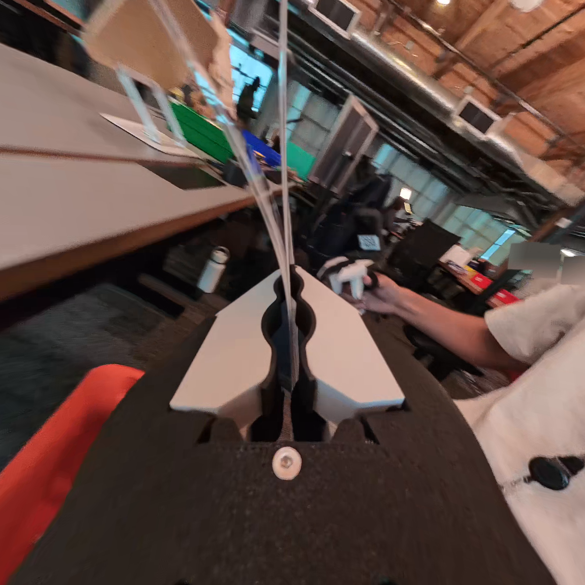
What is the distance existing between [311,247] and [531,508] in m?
1.382

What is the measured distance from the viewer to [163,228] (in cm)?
36.2

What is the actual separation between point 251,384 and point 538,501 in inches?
14.54

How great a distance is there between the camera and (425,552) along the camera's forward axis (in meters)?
0.039

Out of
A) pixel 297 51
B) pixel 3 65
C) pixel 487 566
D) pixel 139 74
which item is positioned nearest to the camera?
pixel 487 566

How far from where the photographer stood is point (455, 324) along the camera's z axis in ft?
1.564

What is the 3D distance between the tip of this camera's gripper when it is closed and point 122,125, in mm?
758

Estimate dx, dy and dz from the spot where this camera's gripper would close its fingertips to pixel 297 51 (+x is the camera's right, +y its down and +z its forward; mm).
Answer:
(99, -4733, 4691)

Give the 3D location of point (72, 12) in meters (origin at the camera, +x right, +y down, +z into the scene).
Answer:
(-1.592, -2.029, 1.779)

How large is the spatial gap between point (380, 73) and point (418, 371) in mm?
5582

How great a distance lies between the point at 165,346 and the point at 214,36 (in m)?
1.029

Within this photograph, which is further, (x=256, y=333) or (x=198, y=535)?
(x=256, y=333)

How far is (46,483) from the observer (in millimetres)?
531

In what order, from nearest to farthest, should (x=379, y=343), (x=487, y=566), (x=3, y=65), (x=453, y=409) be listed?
(x=487, y=566)
(x=453, y=409)
(x=379, y=343)
(x=3, y=65)

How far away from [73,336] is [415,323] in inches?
42.18

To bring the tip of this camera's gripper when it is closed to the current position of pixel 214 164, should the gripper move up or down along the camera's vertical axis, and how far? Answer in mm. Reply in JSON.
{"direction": "up", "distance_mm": 418}

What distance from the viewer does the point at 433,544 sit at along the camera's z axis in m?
0.040

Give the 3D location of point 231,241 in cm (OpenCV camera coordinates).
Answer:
(-46.1, -38.7, 185.1)

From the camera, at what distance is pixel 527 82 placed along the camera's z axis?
3.650 m

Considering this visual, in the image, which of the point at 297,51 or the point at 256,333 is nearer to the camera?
the point at 256,333

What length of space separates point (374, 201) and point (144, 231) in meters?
1.273

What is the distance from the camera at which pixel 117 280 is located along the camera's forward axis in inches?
43.46

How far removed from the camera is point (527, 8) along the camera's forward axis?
7.602 ft

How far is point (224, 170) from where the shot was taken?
0.747 meters

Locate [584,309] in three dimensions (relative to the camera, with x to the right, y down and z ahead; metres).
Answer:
(0.408, 0.023, 0.344)

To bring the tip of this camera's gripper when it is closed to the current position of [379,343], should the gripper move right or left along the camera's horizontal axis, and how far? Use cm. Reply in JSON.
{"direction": "right", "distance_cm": 3.0}
